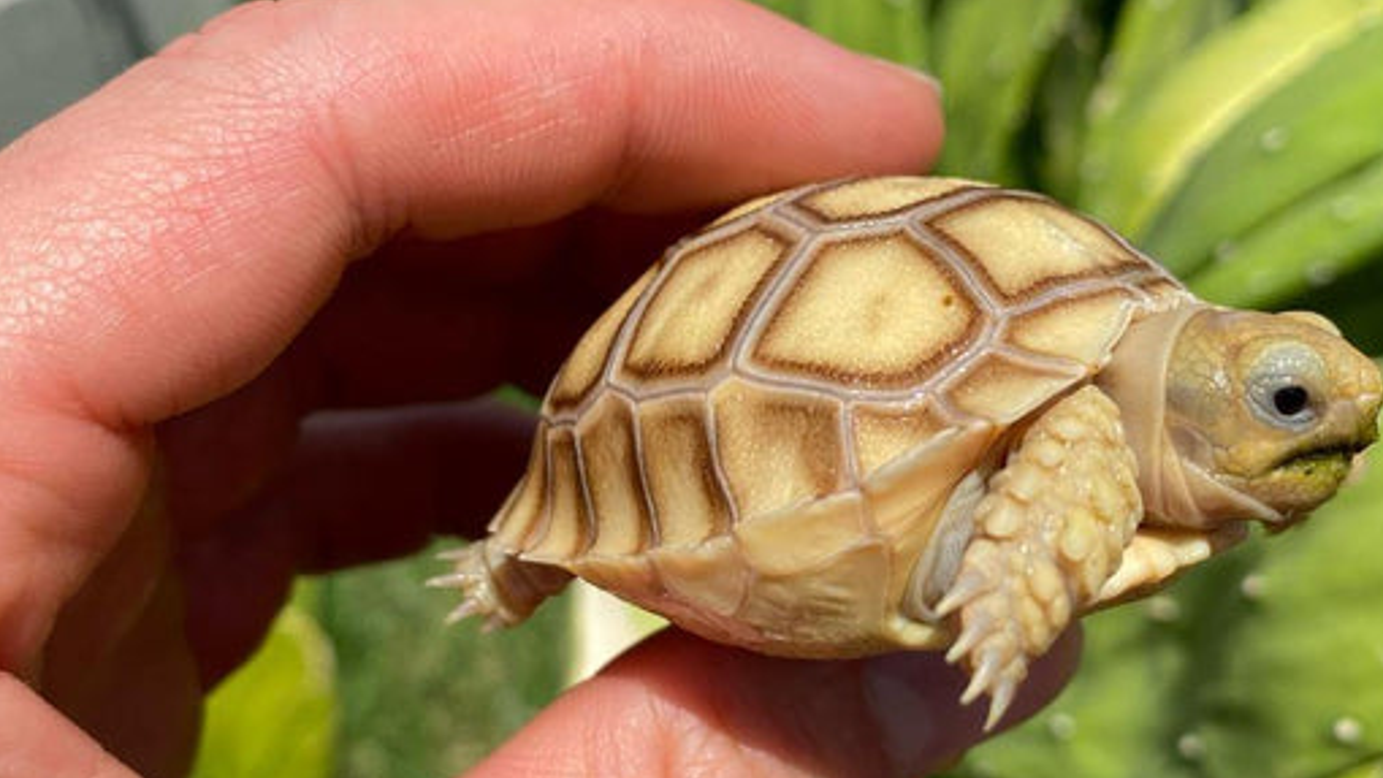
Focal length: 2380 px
(1) How much distance lies between the tortoise shell at column 817, row 405 and the point at column 1048, row 470, point to point?
Solution: 0.6 inches
(2) Which is closest to the camera between the point at column 1048, row 470 and the point at column 362, row 50?
Solution: the point at column 1048, row 470
(3) From the camera, how far is the tortoise shell?
Solution: 6.3 inches
